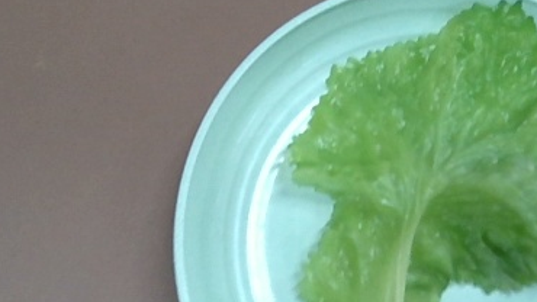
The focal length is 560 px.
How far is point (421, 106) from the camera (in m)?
0.215
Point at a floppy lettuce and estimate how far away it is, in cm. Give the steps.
Position in the image: (478, 158)
Edges: (331, 72), (519, 288)
Span in the image = sqrt((519 - 331)**2 + (288 - 72)**2) = 286 px
True span ~ 11.0 cm
Distance = focal length * true span / span in the image = 560 * 11.0 / 286 = 21.5 cm
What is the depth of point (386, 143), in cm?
21.2
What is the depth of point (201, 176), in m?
0.195
